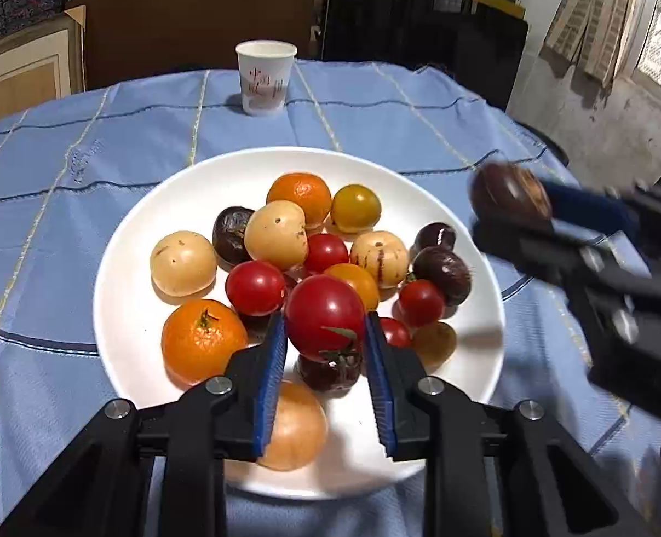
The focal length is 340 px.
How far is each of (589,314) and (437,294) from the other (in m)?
0.13

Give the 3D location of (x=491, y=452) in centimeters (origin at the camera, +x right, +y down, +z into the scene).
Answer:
(3.8, 4.5, 6.6)

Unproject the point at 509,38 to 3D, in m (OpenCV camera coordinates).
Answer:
(0.838, -1.029, 1.115)

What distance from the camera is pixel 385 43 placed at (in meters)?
1.03

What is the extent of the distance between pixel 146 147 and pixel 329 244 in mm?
245

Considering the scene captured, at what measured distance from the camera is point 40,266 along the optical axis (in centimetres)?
19.5

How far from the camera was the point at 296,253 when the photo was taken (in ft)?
0.62

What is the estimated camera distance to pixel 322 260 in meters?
0.21

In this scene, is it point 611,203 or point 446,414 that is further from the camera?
point 611,203

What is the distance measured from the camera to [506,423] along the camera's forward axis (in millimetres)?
68

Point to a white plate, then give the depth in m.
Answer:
(131,273), 0.185 m

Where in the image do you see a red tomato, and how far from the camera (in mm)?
[324,315], 116 mm

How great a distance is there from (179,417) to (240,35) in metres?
1.23

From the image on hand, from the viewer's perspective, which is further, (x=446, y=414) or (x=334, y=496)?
(x=334, y=496)

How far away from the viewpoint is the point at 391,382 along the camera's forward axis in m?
0.09

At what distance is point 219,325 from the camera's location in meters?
0.15

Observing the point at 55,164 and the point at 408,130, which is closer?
the point at 55,164

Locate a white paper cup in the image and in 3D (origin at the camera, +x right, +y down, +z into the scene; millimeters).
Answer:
[265,78], at (-73, -214, 332)

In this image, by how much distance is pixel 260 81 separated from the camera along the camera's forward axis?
335 mm

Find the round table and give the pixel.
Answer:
(27, 186)

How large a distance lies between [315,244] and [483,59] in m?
1.49
